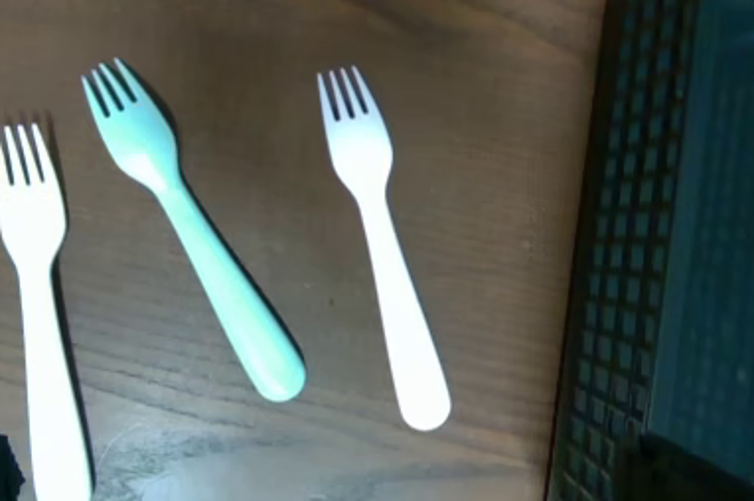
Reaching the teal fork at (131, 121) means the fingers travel seven centimetres to the left, zero centimetres up and eighteen centimetres forward.
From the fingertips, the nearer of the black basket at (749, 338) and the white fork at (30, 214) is the white fork.
